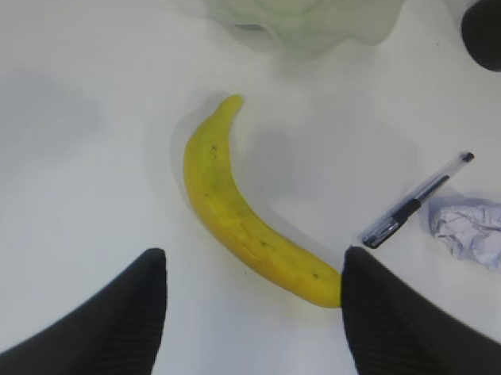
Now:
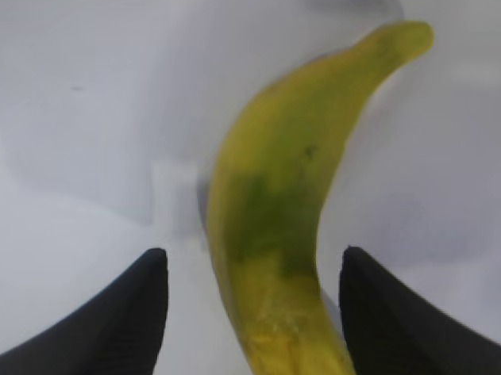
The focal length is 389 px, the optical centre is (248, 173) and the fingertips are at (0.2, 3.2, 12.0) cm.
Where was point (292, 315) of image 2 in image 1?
[236, 210]
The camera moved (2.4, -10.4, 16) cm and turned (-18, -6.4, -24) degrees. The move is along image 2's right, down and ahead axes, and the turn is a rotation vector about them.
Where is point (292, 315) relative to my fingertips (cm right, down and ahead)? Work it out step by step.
Match in image 1: (236, 210)
Lens distortion: small
Corrected for the turn = (236, 210) rotated by (18, 6.4, 24) degrees = (290, 91)
Disparity in y = 91 - 315 = -224 px
Pixels from centre = 91 - 173 = -82 px
Depth = (focal length × move down - pixels from centre × move ahead) / disparity = (389 × (-10.4) - (-82) × 16) / (-224) = (-4045.6 - (-1312)) / (-224) = -2733.6 / (-224) = 12.2 cm
Right of the camera = (x - centre x) × depth / focal length = (292 - 248) × 12.2 / 389 = 1.4 cm
Down from the camera = (y - centre y) × depth / focal length = (315 - 173) × 12.2 / 389 = 4.5 cm
From the fingertips = (right, down, depth) - fingertips = (1.4, 4.5, 12.2) - (0.2, 3.2, 12.0) = (1.2, 1.3, 0.2) cm
Between the fingers? maybe
